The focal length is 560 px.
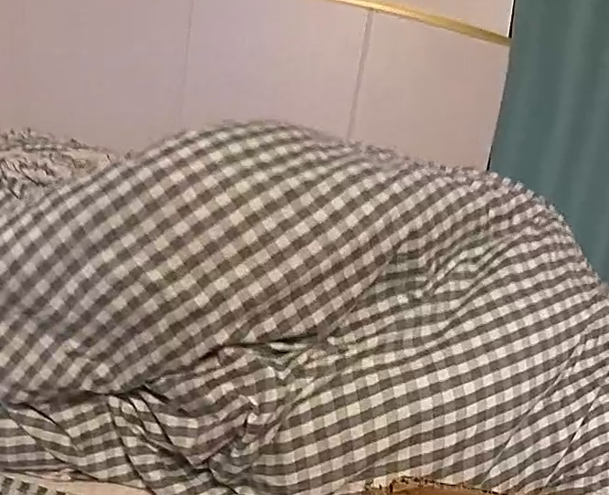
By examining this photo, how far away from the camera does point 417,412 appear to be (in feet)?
1.431

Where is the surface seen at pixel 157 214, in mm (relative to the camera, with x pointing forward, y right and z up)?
(439, -115, 28)

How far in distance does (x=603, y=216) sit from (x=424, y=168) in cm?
107.0

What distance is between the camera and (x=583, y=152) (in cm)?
132.4

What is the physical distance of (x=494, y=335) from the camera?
1.574 ft

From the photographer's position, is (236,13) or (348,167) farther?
(236,13)

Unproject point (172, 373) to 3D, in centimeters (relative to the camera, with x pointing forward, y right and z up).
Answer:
(46.3, -11.2, -10.6)

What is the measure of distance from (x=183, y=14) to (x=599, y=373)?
1.088m

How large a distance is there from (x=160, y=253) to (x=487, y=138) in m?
1.036

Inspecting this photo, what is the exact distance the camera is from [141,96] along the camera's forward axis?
1.229m

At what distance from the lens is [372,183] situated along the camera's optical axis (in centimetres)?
50.1

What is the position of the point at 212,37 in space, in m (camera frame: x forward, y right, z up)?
(1.200, -0.189, 0.478)

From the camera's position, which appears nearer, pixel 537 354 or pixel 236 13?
pixel 537 354

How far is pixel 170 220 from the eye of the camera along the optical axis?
440 millimetres

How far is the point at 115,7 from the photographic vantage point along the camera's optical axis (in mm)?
1169

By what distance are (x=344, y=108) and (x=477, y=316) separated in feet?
2.776

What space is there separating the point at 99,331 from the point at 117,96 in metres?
0.926

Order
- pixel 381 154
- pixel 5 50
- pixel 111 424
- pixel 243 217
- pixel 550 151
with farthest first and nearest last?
pixel 550 151 → pixel 5 50 → pixel 381 154 → pixel 111 424 → pixel 243 217

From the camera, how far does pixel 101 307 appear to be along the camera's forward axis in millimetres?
435

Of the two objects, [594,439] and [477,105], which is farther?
[477,105]

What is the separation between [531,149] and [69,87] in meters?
1.111

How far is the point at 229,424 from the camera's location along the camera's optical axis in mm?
443

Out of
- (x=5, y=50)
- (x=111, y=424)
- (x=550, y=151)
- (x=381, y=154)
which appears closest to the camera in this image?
(x=111, y=424)
